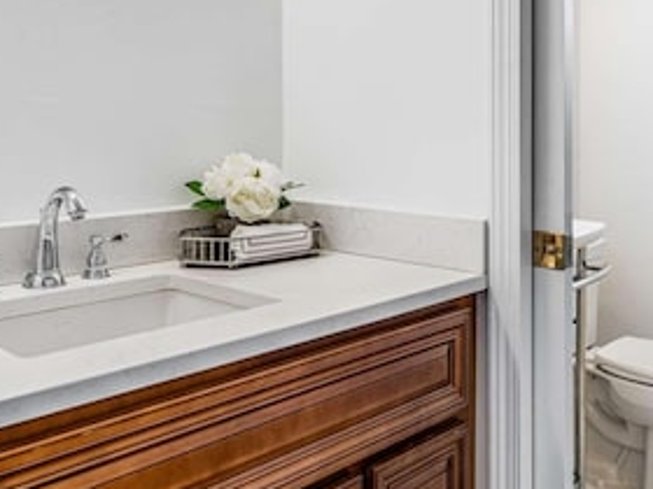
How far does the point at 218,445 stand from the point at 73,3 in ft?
2.88

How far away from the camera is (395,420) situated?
4.26 ft

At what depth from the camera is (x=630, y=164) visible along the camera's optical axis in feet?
9.06

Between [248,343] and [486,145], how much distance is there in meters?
0.65

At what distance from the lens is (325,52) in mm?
1700

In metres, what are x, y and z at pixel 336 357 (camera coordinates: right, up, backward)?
(0.02, -0.16, -1.19)

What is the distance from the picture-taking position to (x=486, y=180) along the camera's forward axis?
146 cm

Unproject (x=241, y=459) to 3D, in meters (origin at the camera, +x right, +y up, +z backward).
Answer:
(-0.11, -0.28, -1.08)

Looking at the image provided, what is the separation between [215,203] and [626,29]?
184 centimetres

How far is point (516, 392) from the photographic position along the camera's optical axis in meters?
1.50

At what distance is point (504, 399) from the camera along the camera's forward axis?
4.94 feet

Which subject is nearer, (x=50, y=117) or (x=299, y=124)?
(x=50, y=117)

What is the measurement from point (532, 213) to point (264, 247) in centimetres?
53

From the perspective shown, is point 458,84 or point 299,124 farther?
point 299,124

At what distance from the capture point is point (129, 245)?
1.55m

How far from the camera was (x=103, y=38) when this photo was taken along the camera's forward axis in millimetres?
1469

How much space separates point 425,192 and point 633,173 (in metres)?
1.52

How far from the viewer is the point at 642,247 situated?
277cm

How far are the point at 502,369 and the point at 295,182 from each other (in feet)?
2.04

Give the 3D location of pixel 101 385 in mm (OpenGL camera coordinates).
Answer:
(-254, -153, -904)

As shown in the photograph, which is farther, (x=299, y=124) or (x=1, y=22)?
(x=299, y=124)
